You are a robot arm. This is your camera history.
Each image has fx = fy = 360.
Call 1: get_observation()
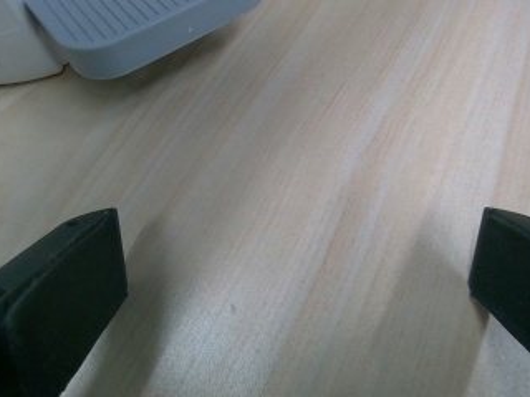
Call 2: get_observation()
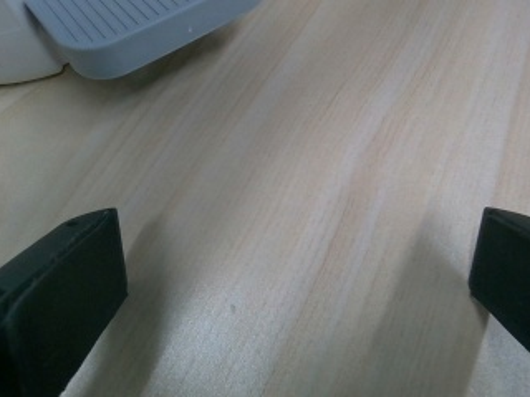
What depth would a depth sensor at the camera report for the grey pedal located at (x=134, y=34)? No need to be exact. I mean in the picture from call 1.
10 centimeters.
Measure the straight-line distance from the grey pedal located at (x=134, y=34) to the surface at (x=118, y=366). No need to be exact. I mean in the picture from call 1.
9 centimeters.
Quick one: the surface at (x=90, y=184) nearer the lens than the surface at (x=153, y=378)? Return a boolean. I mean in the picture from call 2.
False
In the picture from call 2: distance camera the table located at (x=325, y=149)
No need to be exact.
12 centimeters.
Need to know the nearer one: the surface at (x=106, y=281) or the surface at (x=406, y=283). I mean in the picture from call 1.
The surface at (x=106, y=281).
